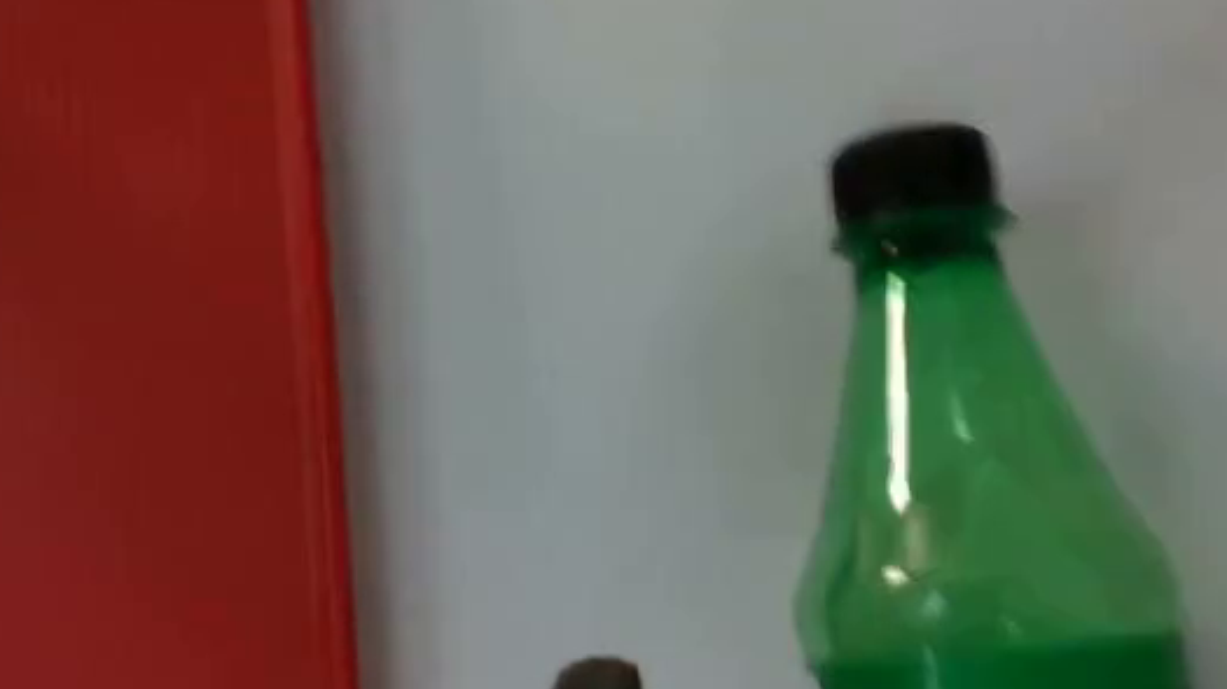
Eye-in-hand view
From one end to the other, the black cap is roughly 2.6 cm.
The vector from the red tray at x=160, y=638 to the green bottle at x=989, y=613 has a length of 15.1 cm.
